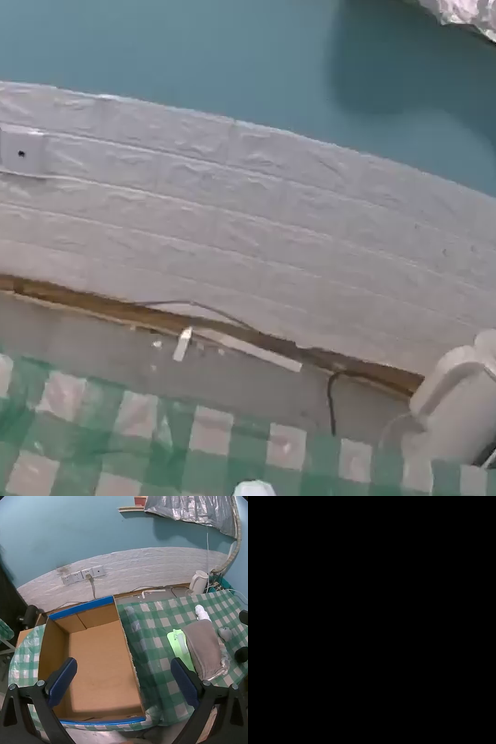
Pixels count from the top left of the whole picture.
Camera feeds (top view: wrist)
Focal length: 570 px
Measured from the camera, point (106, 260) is 0.977 m away.
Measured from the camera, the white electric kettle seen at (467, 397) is 0.822 m away.
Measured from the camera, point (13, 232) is 0.957 m away.
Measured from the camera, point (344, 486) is 0.406 m away.
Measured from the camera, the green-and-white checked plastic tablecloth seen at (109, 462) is 0.370 m away.
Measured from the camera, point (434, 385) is 0.828 m away.
